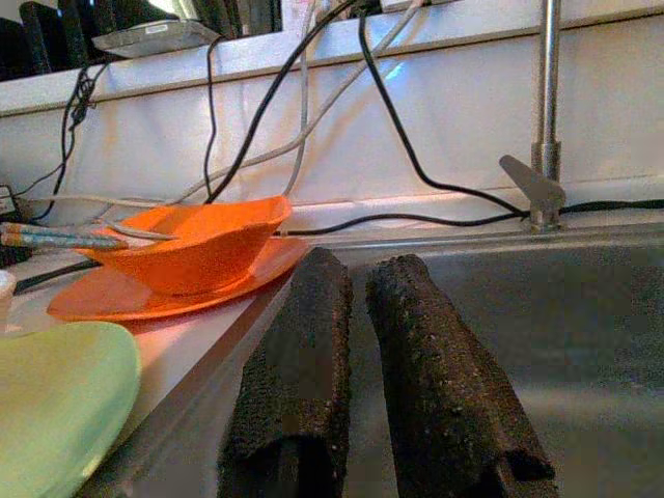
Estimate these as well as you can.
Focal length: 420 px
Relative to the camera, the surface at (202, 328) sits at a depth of 302 millimetres.
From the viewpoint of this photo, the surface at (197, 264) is 317 millimetres away.
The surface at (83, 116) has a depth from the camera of 470 millimetres.
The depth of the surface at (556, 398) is 414 millimetres.
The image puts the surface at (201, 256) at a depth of 312 millimetres.
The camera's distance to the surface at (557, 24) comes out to 371 millimetres.
